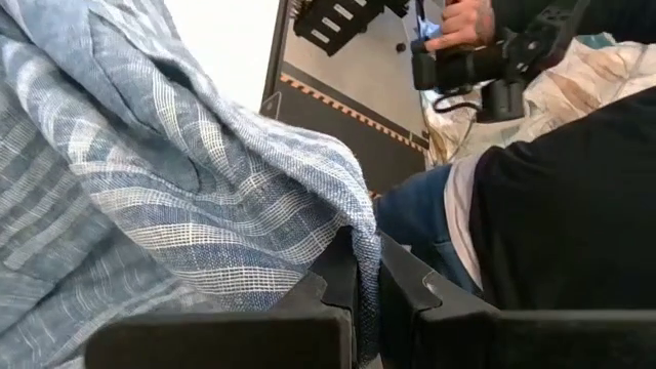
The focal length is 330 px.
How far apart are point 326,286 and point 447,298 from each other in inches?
0.92

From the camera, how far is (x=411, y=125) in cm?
243.0

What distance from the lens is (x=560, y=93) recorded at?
2.008 meters

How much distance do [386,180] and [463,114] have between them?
917 mm

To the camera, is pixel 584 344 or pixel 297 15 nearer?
pixel 584 344

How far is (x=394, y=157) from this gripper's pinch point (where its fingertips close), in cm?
210.0

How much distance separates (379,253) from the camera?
8.5cm

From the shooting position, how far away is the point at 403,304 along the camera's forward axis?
0.065 m

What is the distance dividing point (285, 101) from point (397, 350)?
168.6cm

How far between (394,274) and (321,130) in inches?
68.66

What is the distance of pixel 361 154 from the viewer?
1.946 meters

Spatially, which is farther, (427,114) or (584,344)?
(427,114)

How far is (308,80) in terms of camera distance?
1834 millimetres

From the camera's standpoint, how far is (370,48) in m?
2.370

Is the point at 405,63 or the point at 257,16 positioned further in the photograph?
the point at 405,63

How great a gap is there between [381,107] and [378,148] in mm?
341

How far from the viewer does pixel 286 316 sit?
0.116 ft

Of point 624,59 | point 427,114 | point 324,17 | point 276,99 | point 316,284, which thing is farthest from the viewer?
point 427,114

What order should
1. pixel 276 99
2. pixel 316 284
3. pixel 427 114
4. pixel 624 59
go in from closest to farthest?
pixel 316 284
pixel 276 99
pixel 624 59
pixel 427 114

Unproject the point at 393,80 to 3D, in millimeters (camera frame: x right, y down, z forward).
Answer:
(460, -796, 2449)

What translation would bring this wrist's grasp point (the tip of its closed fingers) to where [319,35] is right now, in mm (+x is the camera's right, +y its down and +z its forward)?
(-37, -380, 671)

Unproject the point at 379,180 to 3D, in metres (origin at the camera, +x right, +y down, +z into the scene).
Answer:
(0.291, -0.043, 1.982)

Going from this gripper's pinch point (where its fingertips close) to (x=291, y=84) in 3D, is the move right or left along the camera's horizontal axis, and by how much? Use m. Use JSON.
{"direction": "left", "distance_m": 0.217}

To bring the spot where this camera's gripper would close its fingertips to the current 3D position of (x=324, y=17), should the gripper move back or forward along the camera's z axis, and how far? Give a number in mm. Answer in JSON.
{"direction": "forward", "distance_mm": 626}

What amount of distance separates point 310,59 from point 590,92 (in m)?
1.635

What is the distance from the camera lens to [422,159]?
2.397m

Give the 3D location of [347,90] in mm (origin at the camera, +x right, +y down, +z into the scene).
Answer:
(106, -601, 2046)
